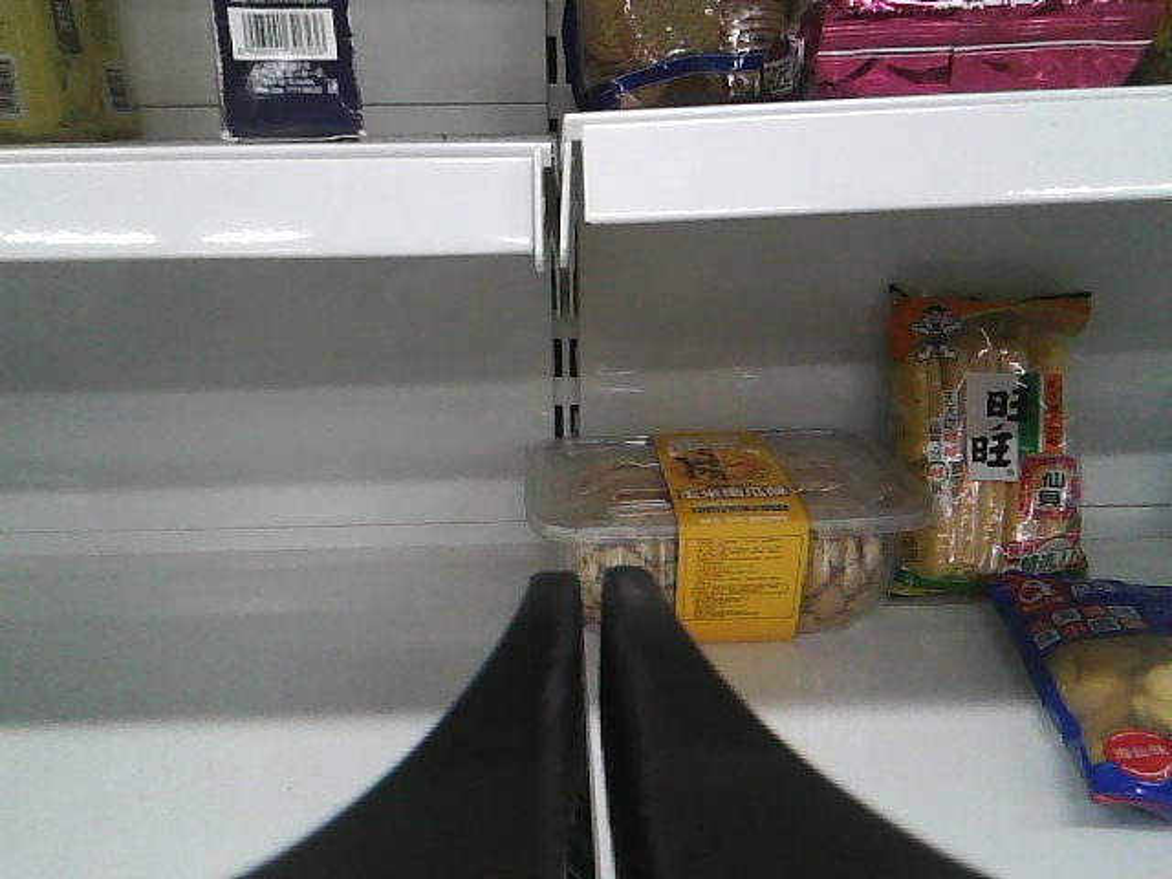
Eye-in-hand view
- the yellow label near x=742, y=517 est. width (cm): 7
